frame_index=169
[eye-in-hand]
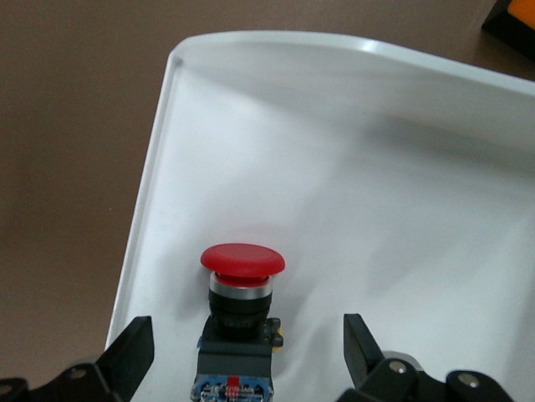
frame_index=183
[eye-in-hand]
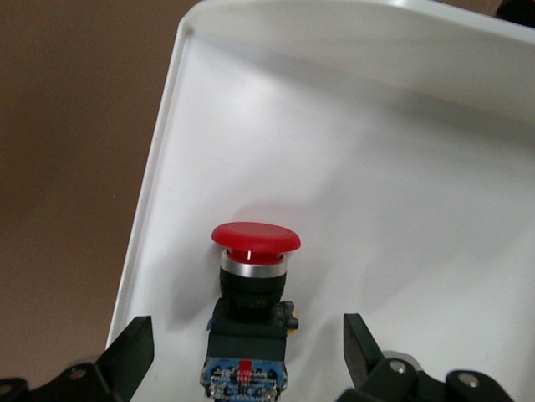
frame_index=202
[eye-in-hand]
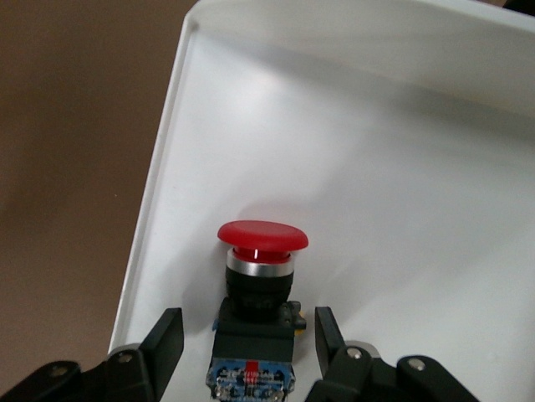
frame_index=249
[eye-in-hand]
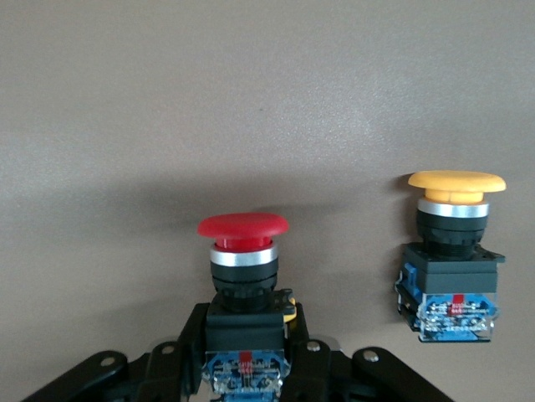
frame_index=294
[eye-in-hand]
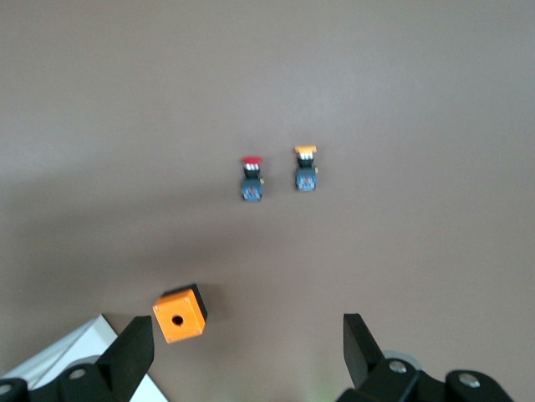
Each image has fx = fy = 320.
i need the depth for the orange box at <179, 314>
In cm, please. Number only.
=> 60.0
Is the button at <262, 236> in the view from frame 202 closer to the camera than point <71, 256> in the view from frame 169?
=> yes
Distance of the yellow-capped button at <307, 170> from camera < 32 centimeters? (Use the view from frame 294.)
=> no
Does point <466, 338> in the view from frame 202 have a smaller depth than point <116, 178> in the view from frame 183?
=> yes
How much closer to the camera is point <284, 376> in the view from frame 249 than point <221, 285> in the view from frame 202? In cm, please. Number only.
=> 3.1
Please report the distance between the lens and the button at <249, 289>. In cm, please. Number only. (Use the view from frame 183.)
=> 13.5
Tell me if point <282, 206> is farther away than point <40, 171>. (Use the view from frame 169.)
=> no
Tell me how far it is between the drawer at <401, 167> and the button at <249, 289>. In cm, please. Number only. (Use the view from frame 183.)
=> 10.0
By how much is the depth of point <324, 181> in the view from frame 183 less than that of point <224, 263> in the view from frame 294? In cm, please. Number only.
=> 47.9
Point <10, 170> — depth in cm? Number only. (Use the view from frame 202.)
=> 29.3
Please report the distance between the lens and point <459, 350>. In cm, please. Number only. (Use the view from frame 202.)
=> 17.3
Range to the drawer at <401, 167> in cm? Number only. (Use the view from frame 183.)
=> 16.8
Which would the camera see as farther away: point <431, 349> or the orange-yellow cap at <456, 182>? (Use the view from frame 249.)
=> point <431, 349>
